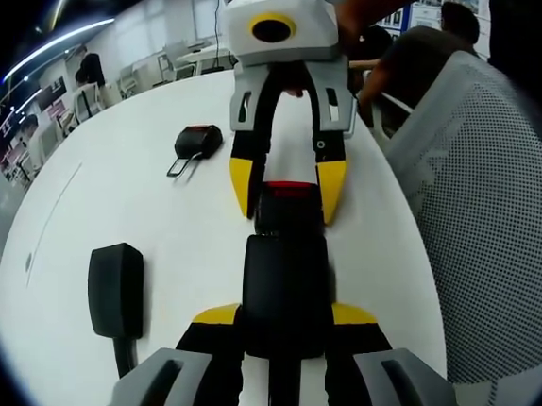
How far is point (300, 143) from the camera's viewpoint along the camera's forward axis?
0.755 ft

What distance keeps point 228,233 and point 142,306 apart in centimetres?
9.7

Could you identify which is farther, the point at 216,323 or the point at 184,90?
the point at 184,90

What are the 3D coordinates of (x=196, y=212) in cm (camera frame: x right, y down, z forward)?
(-6.8, 0.9, 17.4)

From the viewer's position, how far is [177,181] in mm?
204

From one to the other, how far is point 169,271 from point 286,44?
0.19 metres

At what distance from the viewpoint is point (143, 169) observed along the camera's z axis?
8.98 inches

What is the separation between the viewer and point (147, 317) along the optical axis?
0.11 meters

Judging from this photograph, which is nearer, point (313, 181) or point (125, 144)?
point (313, 181)

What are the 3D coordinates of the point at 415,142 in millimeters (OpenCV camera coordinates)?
(165, -72, 177)

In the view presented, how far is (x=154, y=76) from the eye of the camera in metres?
2.97

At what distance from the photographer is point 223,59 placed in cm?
220.6

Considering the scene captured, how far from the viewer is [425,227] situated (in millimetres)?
162

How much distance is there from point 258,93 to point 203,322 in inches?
6.18

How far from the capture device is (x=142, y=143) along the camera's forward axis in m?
0.28

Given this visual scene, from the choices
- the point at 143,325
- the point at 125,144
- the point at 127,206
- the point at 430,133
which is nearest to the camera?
the point at 143,325

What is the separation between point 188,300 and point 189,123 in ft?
0.91

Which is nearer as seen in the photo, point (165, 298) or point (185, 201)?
point (165, 298)

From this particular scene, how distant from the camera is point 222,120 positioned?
0.29m

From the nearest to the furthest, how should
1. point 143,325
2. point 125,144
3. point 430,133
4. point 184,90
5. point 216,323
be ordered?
1. point 216,323
2. point 143,325
3. point 430,133
4. point 125,144
5. point 184,90

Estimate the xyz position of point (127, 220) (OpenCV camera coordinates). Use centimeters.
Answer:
(-15.5, 1.7, 17.5)

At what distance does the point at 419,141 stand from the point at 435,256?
127 millimetres

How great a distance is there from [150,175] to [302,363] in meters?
0.25
